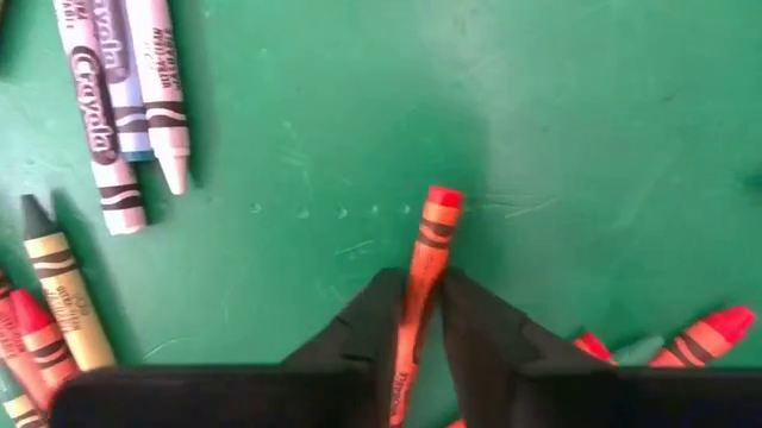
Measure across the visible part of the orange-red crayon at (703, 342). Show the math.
Real size: about 1.0 cm
Opposite edges: (693, 325), (713, 359)
Size in the image = sqrt((713 - 693)^2 + (359 - 325)^2) = 39 px
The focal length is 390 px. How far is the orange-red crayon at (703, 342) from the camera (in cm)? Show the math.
Distance from the camera = focal length * real size / size in the image = 390 * 1.0 / 39 = 10.0 cm
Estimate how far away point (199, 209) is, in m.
0.105
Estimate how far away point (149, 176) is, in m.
0.104
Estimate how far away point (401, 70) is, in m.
0.093
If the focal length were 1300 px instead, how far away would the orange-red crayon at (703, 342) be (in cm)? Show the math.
Distance from the camera = focal length * real size / size in the image = 1300 * 1.0 / 39 = 33.3 cm
